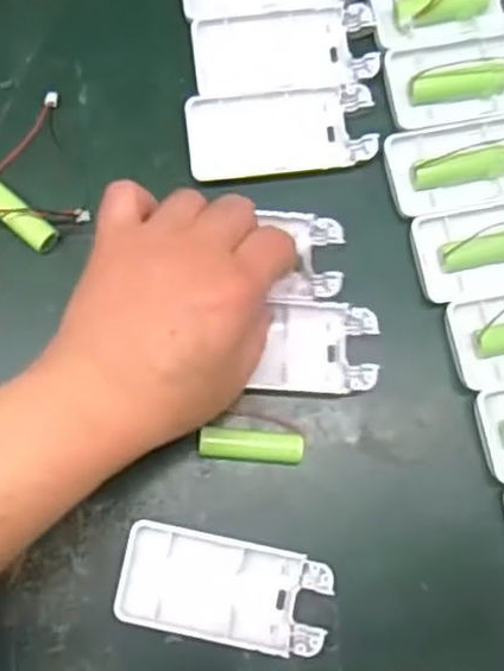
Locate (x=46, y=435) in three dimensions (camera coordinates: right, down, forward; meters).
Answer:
(-0.078, 0.038, 0.297)

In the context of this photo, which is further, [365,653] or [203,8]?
[203,8]

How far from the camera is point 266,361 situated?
0.391m

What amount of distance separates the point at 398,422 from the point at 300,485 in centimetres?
5.7

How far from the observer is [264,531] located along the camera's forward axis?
0.384 m

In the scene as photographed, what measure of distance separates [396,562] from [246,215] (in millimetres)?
177

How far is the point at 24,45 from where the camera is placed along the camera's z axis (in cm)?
42.6

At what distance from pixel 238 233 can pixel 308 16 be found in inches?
6.13

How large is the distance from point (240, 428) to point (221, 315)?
0.287ft

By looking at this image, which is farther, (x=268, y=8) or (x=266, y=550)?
(x=268, y=8)

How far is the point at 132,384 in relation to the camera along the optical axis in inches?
12.15

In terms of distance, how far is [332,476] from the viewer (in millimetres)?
388

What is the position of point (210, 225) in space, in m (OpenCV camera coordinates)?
(-0.018, -0.048, 0.344)

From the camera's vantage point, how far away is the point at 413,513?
0.382 meters

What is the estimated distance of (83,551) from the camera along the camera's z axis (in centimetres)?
37.3

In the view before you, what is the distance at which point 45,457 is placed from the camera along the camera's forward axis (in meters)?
0.295

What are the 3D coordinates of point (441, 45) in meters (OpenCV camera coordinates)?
(0.098, -0.150, 0.420)

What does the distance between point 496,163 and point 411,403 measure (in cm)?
12.9

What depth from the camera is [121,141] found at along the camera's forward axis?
413mm

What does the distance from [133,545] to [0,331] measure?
12.6 cm

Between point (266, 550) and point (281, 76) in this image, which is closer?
point (266, 550)
